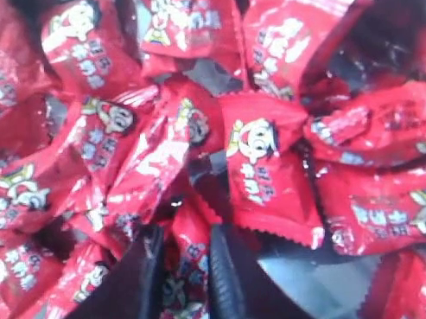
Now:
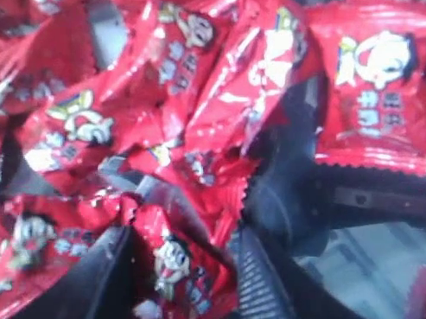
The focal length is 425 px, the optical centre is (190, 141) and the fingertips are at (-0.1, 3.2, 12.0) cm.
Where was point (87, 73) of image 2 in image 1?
[41, 150]
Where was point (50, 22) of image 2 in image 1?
[7, 113]
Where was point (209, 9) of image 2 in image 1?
[135, 100]
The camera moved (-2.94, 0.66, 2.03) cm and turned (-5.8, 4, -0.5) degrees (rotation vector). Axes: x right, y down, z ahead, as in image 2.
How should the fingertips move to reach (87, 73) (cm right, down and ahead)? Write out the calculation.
In image 1: (41, 150)
Lens distortion: small
With the camera's turn undone = (41, 150) rotated by (5.8, -4, 0.5) degrees = (6, 105)
Parallax in x = 6 - 87 = -81 px
Pixels from centre = 6 - 190 = -184 px
Depth = (focal length * move right - pixels from centre * move ahead) / parallax = (425 * (-2.94) - (-184) * 2.03) / (-81) = (-1249.5 - (-373.52)) / (-81) = -875.98 / (-81) = 10.8 cm
Right of the camera = (x - centre x) * depth / focal length = (87 - 190) * 10.8 / 425 = -2.6 cm
Down from the camera = (y - centre y) * depth / focal length = (73 - 141) * 10.8 / 425 = -1.7 cm
Offset = (right, down, depth) - fingertips = (-2.6, -1.7, 10.8) - (-0.1, 3.2, 12.0) = (-2.5, -4.9, -1.2) cm
Would closing now pinch that exact spot? no
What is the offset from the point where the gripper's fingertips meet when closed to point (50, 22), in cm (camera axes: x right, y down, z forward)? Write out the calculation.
In image 1: (7, 113)
Lens distortion: small
With the camera's turn undone = (7, 113) rotated by (5.8, -4, 0.5) degrees = (-31, 66)
Parallax in x = -31 - 50 = -81 px
Pixels from centre = -31 - 190 = -221 px
Depth = (focal length * move right - pixels from centre * move ahead) / parallax = (425 * (-2.94) - (-221) * 2.03) / (-81) = (-1249.5 - (-448.63)) / (-81) = -800.87 / (-81) = 9.9 cm
Right of the camera = (x - centre x) * depth / focal length = (50 - 190) * 9.9 / 425 = -3.3 cm
Down from the camera = (y - centre y) * depth / focal length = (22 - 141) * 9.9 / 425 = -2.8 cm
Offset = (right, down, depth) - fingertips = (-3.3, -2.8, 9.9) - (-0.1, 3.2, 12.0) = (-3.2, -6.0, -2.1) cm
Would closing now pinch that exact spot? no
